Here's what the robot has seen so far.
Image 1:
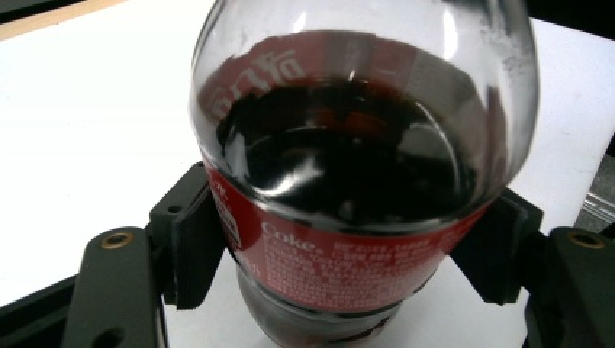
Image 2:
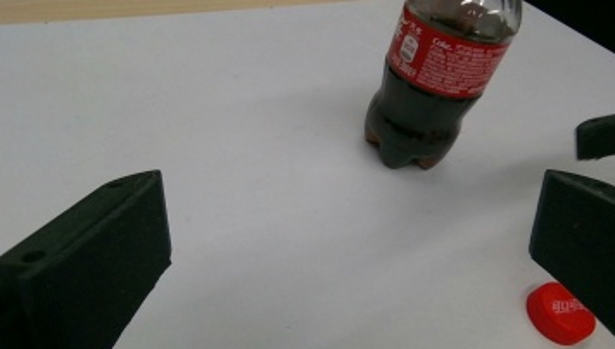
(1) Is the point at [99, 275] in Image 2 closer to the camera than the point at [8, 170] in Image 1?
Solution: Yep.
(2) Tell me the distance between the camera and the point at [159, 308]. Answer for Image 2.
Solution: About 16.9 cm.
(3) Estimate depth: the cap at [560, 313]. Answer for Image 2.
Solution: About 18.5 cm.
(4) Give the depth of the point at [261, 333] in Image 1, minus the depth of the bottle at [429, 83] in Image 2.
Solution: -5.6 cm.
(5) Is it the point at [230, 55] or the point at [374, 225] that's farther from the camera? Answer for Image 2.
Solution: The point at [230, 55].
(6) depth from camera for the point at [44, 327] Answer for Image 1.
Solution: About 6.0 cm.
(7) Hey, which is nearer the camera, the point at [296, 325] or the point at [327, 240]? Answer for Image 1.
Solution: The point at [327, 240].
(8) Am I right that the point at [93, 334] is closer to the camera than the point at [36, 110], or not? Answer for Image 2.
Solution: Yep.
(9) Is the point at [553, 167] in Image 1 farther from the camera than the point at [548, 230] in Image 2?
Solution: Yep.
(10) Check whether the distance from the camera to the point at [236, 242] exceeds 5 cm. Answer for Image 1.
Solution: Yep.
